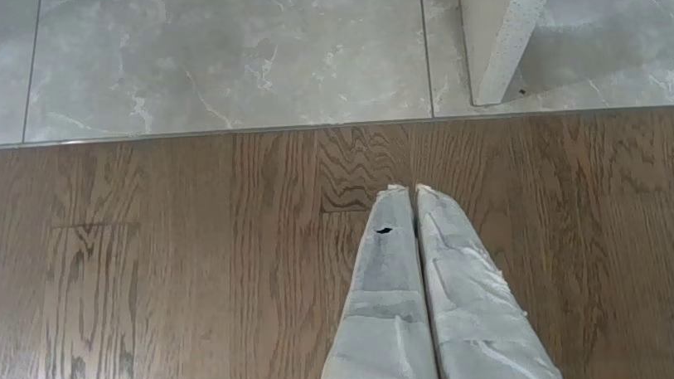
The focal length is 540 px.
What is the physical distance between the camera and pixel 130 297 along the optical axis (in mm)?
736

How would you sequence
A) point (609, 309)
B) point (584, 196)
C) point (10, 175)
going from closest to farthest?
point (609, 309), point (584, 196), point (10, 175)

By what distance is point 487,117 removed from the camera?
31.24 inches

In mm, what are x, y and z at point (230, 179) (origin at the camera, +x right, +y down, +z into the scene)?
(-151, -13, 787)

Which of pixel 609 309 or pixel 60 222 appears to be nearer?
pixel 609 309

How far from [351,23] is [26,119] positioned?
1.688 feet

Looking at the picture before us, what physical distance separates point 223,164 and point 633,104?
2.000ft

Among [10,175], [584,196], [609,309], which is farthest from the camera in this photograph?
[10,175]

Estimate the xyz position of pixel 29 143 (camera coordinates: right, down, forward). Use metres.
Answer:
(-0.455, -0.067, 0.825)

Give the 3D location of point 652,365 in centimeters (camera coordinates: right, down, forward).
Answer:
(41.4, 23.0, 66.5)

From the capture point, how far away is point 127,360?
70.9 centimetres

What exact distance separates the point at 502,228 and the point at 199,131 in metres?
0.463

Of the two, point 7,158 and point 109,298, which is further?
point 7,158

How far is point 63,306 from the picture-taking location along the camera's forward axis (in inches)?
29.11

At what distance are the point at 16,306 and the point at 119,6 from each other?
48.8 cm

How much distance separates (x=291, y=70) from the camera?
2.766ft

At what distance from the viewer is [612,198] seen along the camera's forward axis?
0.739 m

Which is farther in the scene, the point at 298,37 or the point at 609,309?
the point at 298,37

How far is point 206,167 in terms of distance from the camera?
0.795m

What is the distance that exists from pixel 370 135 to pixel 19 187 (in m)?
0.515

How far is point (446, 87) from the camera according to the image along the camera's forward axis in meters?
0.816

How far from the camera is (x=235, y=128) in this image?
2.673ft

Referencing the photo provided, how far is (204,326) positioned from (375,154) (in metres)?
0.337
